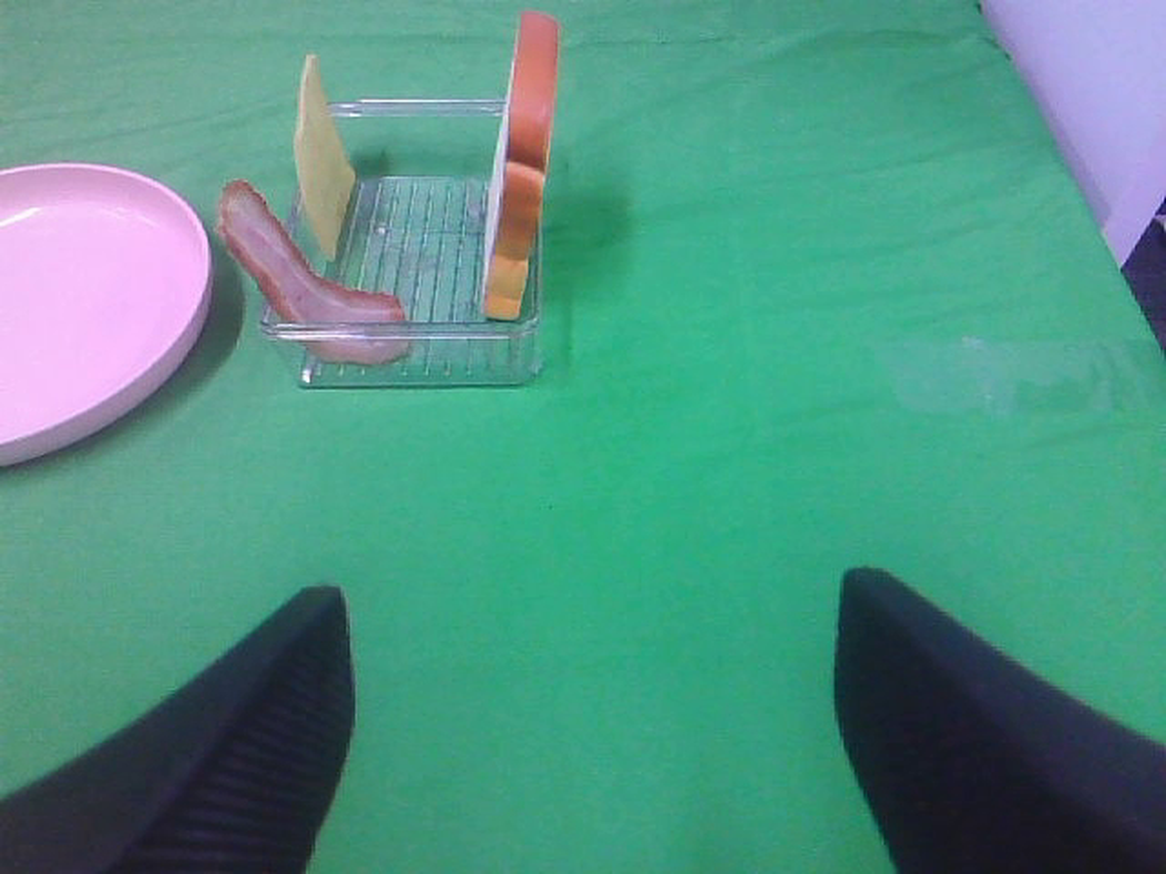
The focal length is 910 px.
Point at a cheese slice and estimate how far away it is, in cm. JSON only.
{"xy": [325, 173], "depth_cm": 51.8}
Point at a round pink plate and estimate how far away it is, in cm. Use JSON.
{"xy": [102, 250], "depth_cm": 51.8}
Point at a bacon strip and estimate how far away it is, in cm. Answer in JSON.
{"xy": [305, 299], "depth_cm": 44.8}
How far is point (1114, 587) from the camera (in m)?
0.39
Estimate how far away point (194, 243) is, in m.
0.50
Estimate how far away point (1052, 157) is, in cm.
58.8
